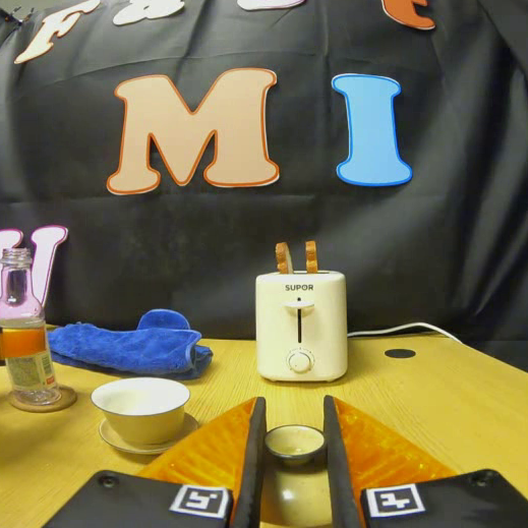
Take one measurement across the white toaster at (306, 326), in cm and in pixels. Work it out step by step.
Actual size ~ 12.3 cm
Endpoints: (256, 326), (346, 326)
Size in pixels = 346 - 256 = 90 px
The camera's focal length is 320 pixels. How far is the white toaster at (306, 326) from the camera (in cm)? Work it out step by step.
Distance = focal length * actual size / size in pixels = 320 * 12.3 / 90 = 43.7 cm
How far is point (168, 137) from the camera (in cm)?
60.2
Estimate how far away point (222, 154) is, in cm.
62.3
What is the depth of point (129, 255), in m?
0.658
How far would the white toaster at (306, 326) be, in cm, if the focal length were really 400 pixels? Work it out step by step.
Distance = focal length * actual size / size in pixels = 400 * 12.3 / 90 = 54.7 cm
